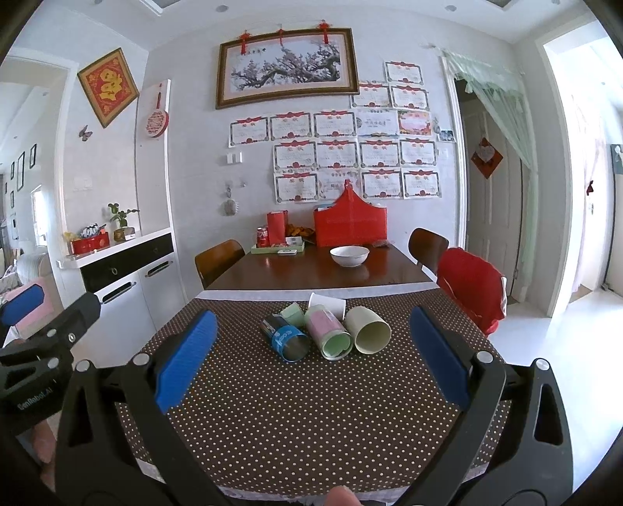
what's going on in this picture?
a gripper with blue pads is held over a dining table with several cups on it, in a white room with lots of certificates on the wall.
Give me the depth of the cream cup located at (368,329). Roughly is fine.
~48 centimeters
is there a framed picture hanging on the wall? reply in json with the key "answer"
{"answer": "yes"}
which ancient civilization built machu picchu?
the inca built machu picchu in the 15th century.
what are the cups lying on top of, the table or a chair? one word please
table
